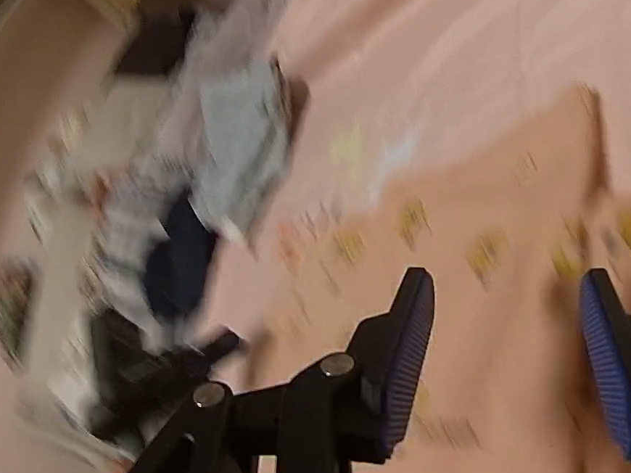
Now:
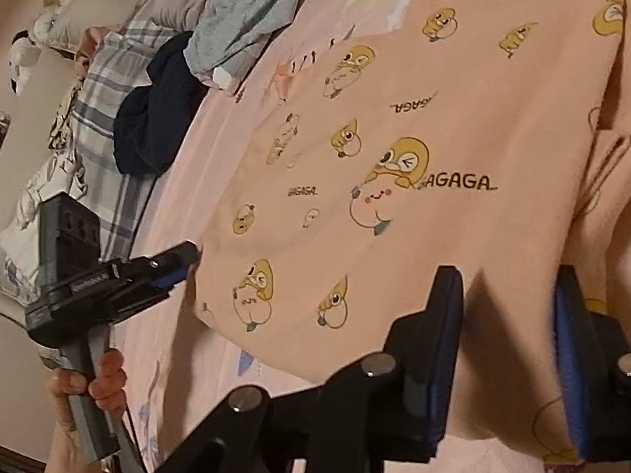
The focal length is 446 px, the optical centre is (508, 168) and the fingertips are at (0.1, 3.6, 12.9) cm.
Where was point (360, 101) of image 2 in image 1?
[357, 306]
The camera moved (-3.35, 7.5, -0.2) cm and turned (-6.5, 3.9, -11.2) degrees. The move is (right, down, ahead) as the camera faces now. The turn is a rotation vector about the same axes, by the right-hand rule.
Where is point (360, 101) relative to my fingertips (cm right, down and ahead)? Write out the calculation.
Same point in image 1: (357, 306)
Lens distortion: too large to triangulate
Depth by eye ≈ 26.3 cm
Right of the camera ≈ -9.1 cm
Down from the camera ≈ -4.1 cm
From the fingertips = (right, down, depth) - fingertips = (-9.1, -4.1, 26.3) - (0.1, 3.6, 12.9) = (-9.2, -7.7, 13.4) cm
Would the fingertips close on that exact spot? no
